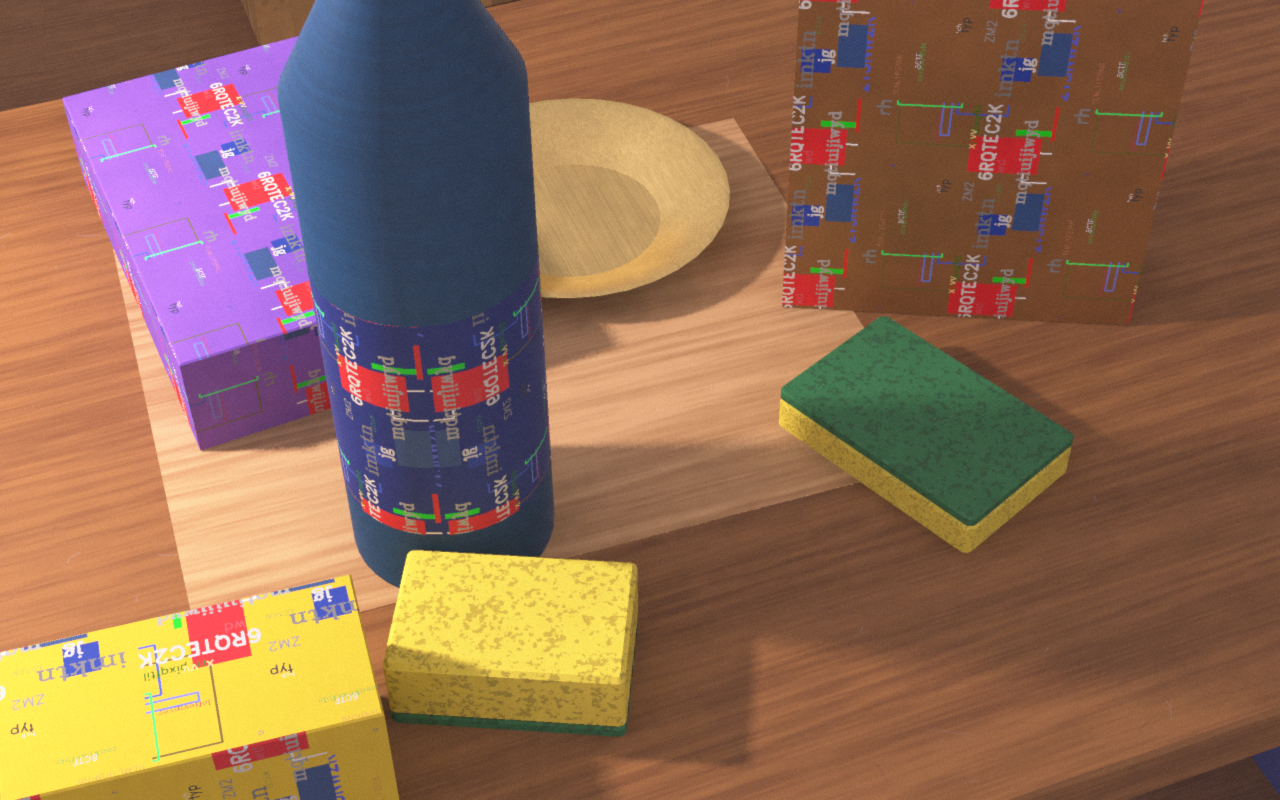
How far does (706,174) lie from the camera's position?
0.979 metres

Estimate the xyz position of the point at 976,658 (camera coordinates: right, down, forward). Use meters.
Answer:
(0.138, 0.106, 0.780)

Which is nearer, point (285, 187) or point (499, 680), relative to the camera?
point (499, 680)

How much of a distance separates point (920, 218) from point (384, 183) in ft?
1.054

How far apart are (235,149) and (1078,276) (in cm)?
41.3

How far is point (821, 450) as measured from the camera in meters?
0.858

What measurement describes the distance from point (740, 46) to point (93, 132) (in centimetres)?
36.6

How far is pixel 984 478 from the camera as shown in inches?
32.21

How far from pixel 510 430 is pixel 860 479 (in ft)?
0.583

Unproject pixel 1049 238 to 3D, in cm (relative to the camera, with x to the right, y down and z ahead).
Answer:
(19.1, -7.5, 88.7)

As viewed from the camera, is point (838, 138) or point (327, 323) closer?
point (327, 323)

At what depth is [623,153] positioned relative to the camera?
39.66 inches

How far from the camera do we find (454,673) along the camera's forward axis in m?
0.733

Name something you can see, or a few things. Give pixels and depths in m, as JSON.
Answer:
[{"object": "sponge", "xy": [925, 432], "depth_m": 0.838}]

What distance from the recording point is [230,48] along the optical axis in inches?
97.19

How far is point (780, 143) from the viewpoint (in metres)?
1.027

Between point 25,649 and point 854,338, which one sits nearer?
point 25,649

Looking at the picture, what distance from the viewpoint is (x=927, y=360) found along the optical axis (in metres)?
0.870
